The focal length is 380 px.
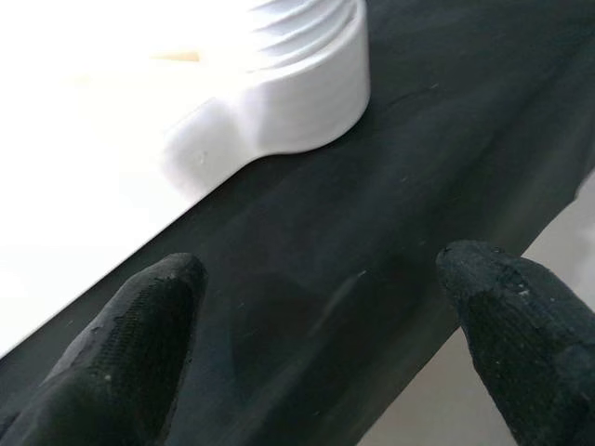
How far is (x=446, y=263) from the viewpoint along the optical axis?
94 millimetres

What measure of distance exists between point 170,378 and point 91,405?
0.019 metres

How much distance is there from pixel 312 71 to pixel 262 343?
95mm

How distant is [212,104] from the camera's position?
0.134 meters

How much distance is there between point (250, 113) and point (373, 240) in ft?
0.219

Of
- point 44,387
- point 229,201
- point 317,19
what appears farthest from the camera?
point 229,201

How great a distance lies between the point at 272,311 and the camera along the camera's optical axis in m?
0.136

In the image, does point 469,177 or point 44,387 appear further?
point 469,177

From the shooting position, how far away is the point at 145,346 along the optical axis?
0.066 meters

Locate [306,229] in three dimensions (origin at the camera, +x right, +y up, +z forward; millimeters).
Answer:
(2, -3, 150)

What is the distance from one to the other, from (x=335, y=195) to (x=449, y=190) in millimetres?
45

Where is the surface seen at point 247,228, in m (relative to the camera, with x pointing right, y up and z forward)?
(-0.021, -0.002, 0.153)

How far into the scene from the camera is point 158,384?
6.8cm

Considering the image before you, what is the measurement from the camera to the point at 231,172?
161mm

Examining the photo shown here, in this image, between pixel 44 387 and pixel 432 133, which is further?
pixel 432 133

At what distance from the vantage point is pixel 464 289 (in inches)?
3.30

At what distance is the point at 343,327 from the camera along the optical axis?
131mm

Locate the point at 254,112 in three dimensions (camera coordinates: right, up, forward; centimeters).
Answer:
(-1.7, 4.2, 14.2)

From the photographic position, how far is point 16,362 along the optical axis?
133 millimetres

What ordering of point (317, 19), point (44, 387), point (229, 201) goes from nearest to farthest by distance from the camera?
1. point (44, 387)
2. point (317, 19)
3. point (229, 201)

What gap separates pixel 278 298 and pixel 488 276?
7.9 cm

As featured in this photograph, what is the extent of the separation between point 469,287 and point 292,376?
7.0 centimetres

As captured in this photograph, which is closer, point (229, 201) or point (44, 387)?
point (44, 387)
